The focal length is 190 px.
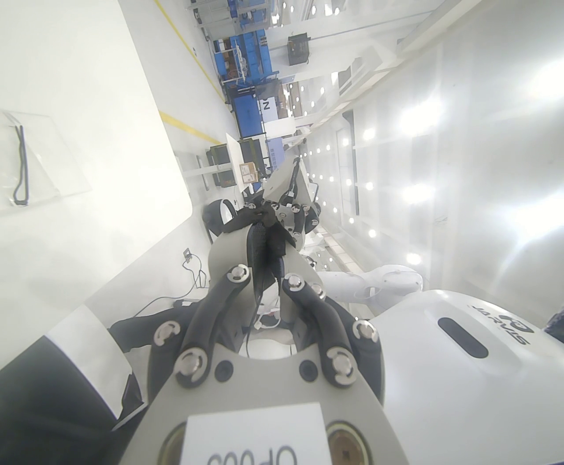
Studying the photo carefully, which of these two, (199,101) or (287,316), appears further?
(199,101)

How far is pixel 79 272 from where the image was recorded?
10.90 inches

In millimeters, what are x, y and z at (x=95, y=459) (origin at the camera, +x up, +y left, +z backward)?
(-496, 381, -425)

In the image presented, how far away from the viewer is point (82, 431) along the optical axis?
45.7cm

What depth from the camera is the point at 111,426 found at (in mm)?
535

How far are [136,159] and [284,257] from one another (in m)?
0.49

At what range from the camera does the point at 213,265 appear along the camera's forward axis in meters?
0.12

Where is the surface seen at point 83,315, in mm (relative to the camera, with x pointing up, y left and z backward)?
(-246, 549, -574)

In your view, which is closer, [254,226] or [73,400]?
[254,226]

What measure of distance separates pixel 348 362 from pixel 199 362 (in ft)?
0.15

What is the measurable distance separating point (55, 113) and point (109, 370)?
70.9 centimetres

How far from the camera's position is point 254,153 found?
3.07 meters

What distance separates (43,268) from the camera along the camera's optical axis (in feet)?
0.77

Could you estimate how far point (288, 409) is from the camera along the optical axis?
52 millimetres

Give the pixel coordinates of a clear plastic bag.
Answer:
(48, 176)

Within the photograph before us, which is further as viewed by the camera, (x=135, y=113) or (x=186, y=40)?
(x=186, y=40)

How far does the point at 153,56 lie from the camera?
2037 mm

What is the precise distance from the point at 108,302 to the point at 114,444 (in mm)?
738
